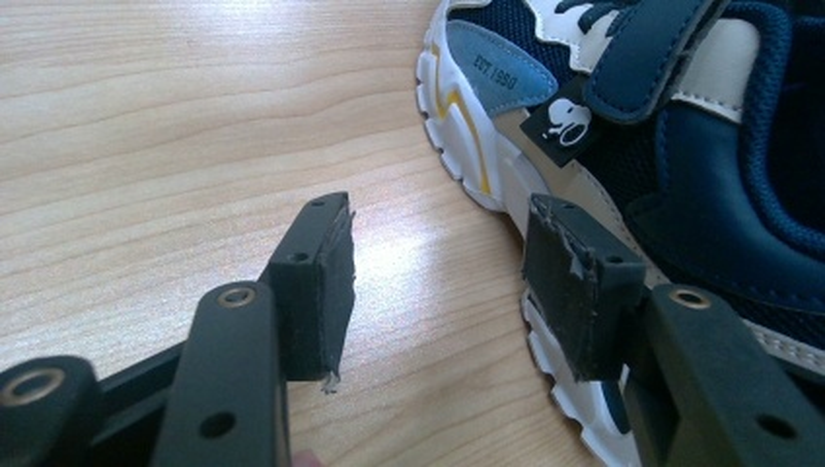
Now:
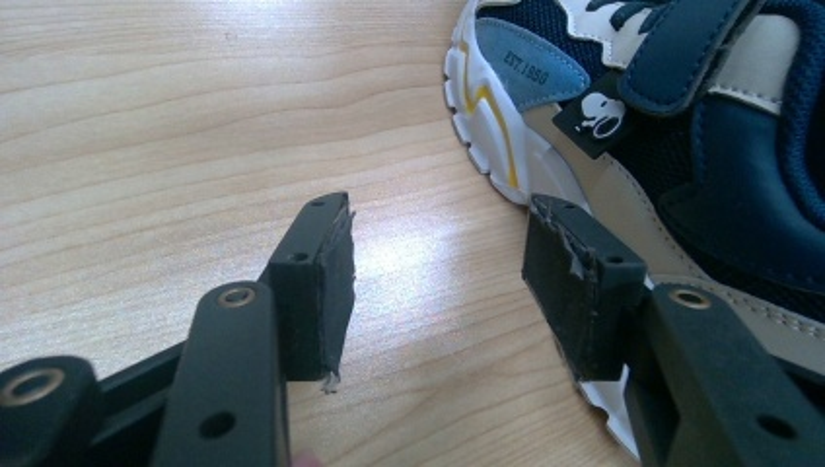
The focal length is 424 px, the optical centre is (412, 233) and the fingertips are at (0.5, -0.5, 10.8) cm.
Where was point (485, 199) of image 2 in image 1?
[458, 206]
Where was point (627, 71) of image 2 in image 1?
[592, 76]
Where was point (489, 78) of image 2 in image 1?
[459, 83]
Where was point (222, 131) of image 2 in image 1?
[182, 144]
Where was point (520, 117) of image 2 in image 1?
[490, 123]
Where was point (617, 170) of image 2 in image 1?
[586, 178]
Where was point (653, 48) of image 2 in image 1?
[617, 52]
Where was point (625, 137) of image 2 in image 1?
[591, 144]
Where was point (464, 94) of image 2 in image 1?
[435, 98]
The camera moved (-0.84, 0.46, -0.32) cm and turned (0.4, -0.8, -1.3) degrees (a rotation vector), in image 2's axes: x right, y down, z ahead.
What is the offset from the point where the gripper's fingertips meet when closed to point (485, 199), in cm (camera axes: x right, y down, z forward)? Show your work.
Same point in image 1: (458, 206)
Lens distortion: small
With the camera's turn undone = (458, 206) rotated by (-0.4, 0.8, 1.3) degrees = (465, 210)
Disparity in x = 465 - 485 = -20 px
Pixels from centre = 465 - 412 = 53 px
Depth = (focal length · move right - pixels from centre · move ahead) / disparity = (424 · (-0.84) - 53 · (-0.32)) / (-20) = (-356.16 - (-16.96)) / (-20) = -339.2 / (-20) = 17.0 cm
Right of the camera = (x - centre x) · depth / focal length = (485 - 412) · 17.0 / 424 = 2.9 cm
Down from the camera = (y - centre y) · depth / focal length = (199 - 233) · 17.0 / 424 = -1.4 cm
From the fingertips = (right, down, depth) - fingertips = (2.9, -1.4, 17.0) - (0.5, -0.5, 10.8) = (2.4, -0.9, 6.2) cm
Would closing now pinch that exact spot? no
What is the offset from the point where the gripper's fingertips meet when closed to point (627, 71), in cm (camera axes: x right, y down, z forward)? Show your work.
Same point in image 1: (592, 76)
Lens distortion: small
With the camera's turn undone = (592, 76) rotated by (-0.4, 0.8, 1.3) degrees = (602, 83)
Disparity in x = 602 - 627 = -25 px
Pixels from centre = 602 - 412 = 190 px
Depth = (focal length · move right - pixels from centre · move ahead) / disparity = (424 · (-0.84) - 190 · (-0.32)) / (-25) = (-356.16 - (-60.8)) / (-25) = -295.36 / (-25) = 11.8 cm
Right of the camera = (x - centre x) · depth / focal length = (627 - 412) · 11.8 / 424 = 6.0 cm
Down from the camera = (y - centre y) · depth / focal length = (71 - 233) · 11.8 / 424 = -4.5 cm
From the fingertips = (right, down, depth) - fingertips = (6.0, -4.5, 11.8) - (0.5, -0.5, 10.8) = (5.5, -4.0, 1.0) cm
Would closing now pinch that exact spot? no
